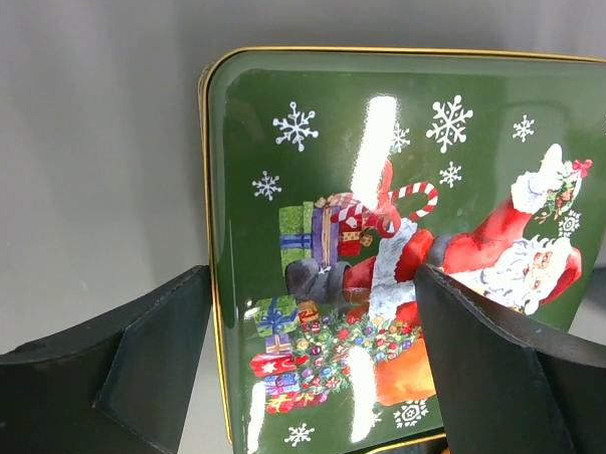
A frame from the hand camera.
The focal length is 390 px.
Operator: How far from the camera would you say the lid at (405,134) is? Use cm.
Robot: 12.3
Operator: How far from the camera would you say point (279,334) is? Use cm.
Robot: 13.9
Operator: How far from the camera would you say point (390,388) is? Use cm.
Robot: 16.4
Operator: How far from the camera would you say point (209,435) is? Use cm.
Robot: 22.5
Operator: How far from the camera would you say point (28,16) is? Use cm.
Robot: 13.5
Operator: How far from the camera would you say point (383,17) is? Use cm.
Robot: 16.9
